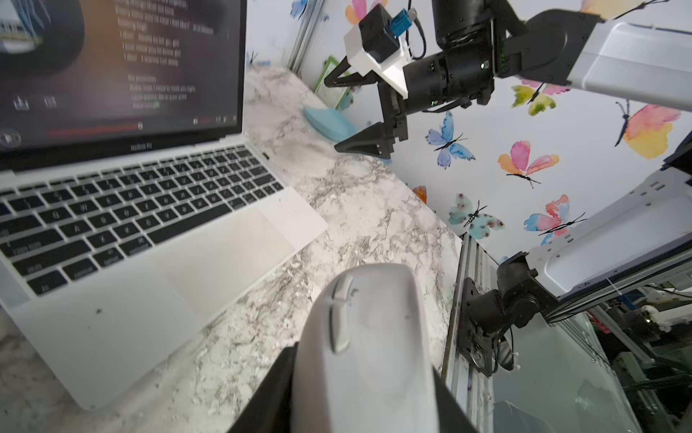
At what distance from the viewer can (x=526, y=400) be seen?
431 millimetres

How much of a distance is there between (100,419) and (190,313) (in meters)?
0.080

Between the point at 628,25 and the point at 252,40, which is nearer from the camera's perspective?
the point at 628,25

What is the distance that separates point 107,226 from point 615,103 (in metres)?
0.863

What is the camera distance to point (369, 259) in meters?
0.428

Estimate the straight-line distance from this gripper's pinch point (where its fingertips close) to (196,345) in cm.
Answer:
19.9

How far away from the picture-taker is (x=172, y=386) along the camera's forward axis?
0.198 meters

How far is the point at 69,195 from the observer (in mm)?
230

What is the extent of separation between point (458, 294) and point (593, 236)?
24.9cm

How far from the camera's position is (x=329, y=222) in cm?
42.7

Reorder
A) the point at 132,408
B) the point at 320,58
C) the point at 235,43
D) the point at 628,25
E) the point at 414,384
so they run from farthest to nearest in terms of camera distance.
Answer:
1. the point at 320,58
2. the point at 235,43
3. the point at 628,25
4. the point at 132,408
5. the point at 414,384

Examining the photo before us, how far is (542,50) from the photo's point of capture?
0.785ft

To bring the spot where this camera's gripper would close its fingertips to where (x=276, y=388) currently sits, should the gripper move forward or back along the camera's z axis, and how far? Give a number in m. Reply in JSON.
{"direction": "back", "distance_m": 0.026}

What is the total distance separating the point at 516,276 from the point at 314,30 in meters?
0.782

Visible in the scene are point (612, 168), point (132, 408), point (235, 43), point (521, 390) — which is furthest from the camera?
point (612, 168)

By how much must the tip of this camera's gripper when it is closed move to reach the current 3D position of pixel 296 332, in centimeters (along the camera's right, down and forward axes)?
(-6.2, 7.1, 18.6)

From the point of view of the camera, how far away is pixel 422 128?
69.3cm

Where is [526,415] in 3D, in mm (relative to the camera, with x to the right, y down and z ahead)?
(300, 308, 408)

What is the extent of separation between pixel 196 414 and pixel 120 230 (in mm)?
175

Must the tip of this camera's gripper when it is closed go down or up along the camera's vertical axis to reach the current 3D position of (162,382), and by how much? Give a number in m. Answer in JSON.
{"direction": "down", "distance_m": 0.072}

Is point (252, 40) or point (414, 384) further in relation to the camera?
point (252, 40)

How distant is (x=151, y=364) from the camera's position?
0.637ft

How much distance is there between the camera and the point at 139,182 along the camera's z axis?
274 mm

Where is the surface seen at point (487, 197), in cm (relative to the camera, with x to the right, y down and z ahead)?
(39.0, -6.2, 68.2)

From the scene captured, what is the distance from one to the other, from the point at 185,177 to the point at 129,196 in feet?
0.210

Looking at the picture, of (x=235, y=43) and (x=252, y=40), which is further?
(x=252, y=40)

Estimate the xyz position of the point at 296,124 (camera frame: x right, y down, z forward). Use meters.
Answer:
(-0.123, -0.210, 0.565)
